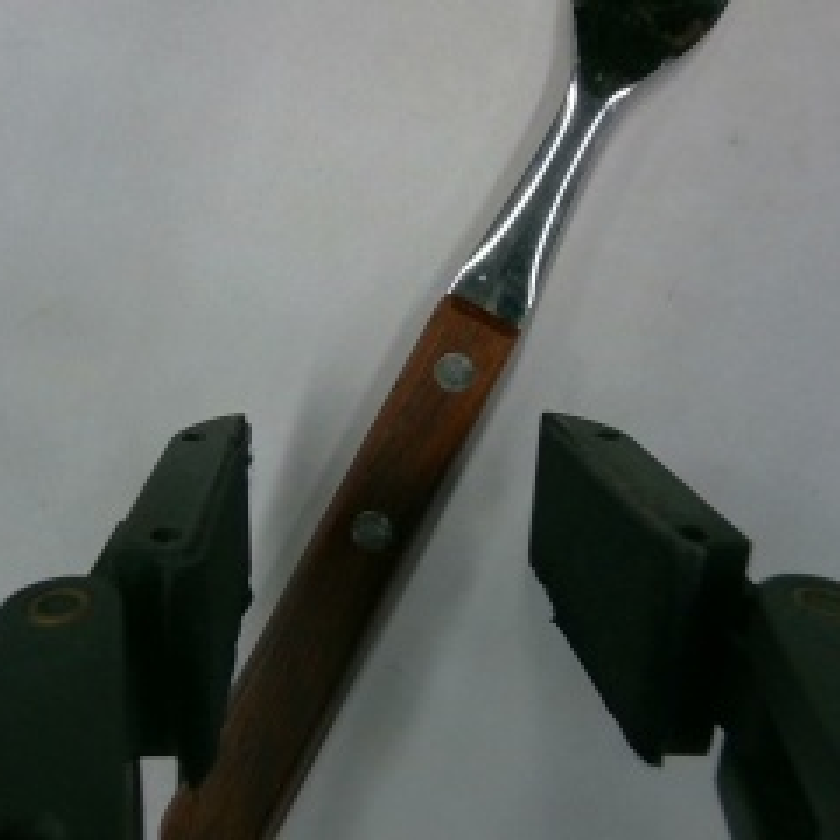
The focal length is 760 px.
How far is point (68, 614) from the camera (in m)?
0.07
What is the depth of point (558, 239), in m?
0.12
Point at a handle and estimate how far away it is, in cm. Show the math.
Position in the image: (299, 670)
Opposite edges: (303, 562), (380, 603)
Apparent span = √((380 − 303)² + (603 − 562)²) = 87 px
Actual span ≈ 1.3 cm
Depth = focal length × actual span / apparent span = 760 × 1.3 / 87 = 11.4 cm
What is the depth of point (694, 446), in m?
0.12
